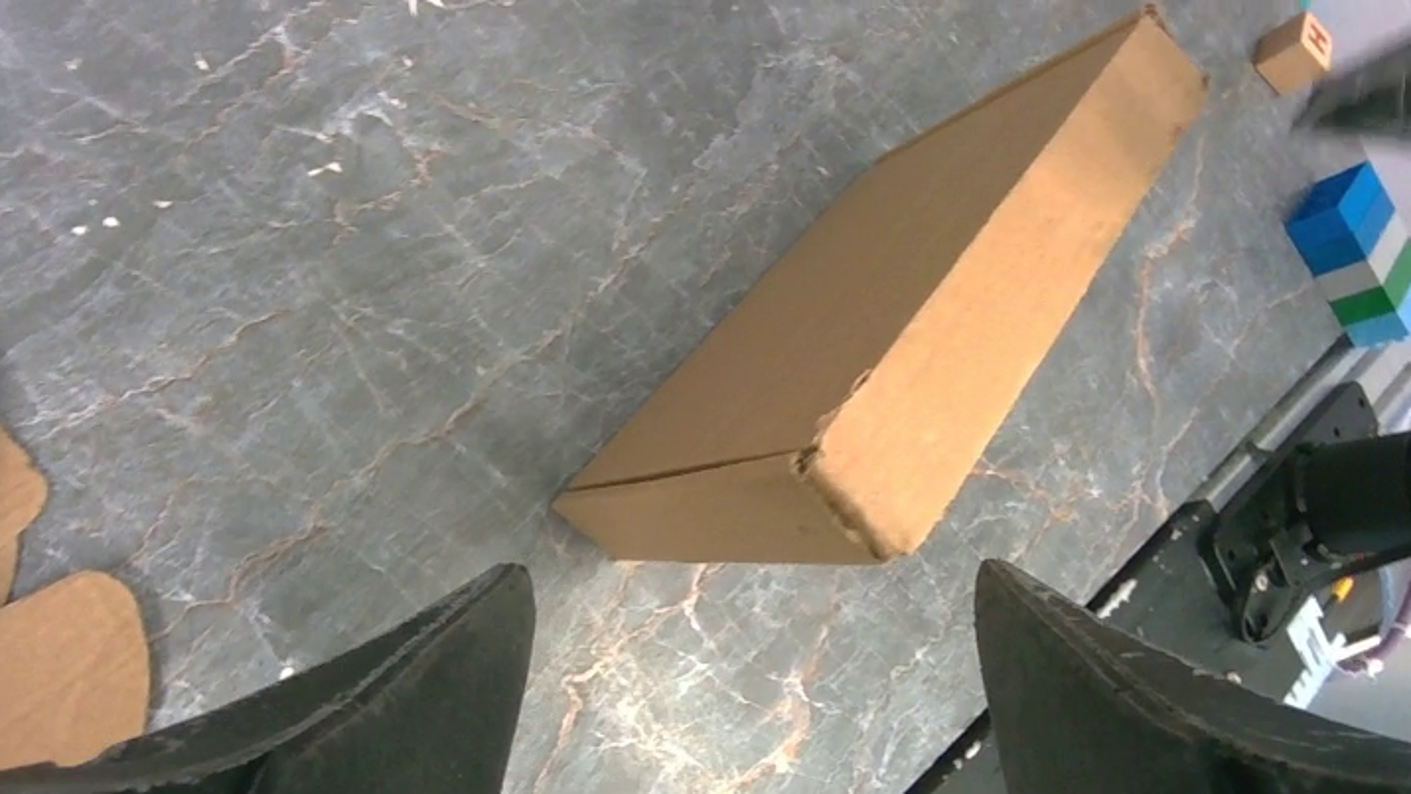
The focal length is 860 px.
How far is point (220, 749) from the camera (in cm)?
7.4
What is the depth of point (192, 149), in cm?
24.3
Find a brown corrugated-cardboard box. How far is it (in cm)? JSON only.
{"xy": [792, 459], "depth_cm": 16.9}
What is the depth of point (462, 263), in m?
0.275
